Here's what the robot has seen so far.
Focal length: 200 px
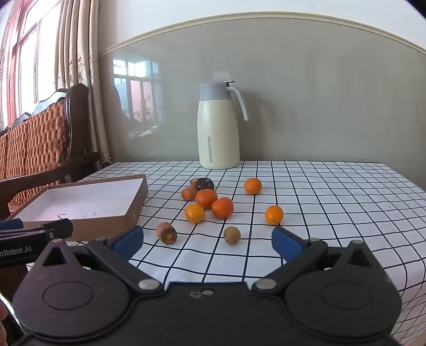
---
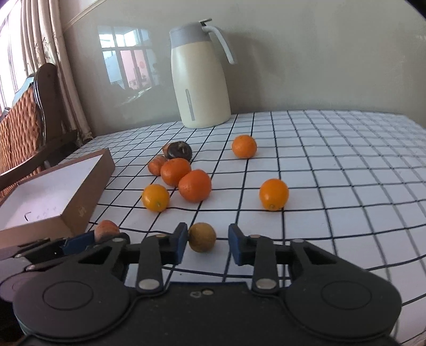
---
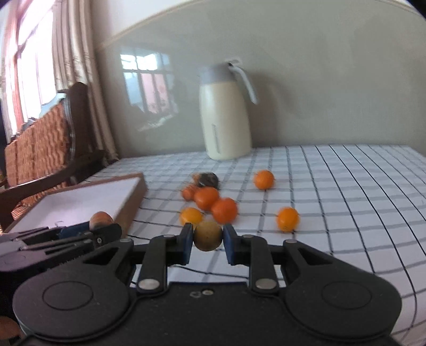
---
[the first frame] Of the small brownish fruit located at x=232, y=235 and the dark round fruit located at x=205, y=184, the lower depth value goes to the small brownish fruit.
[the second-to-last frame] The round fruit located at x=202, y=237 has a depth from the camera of 6.4 in.
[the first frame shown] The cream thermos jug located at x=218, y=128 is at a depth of 22.5 in.
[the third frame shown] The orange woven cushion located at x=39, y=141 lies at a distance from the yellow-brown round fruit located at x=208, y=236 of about 44.6 in.
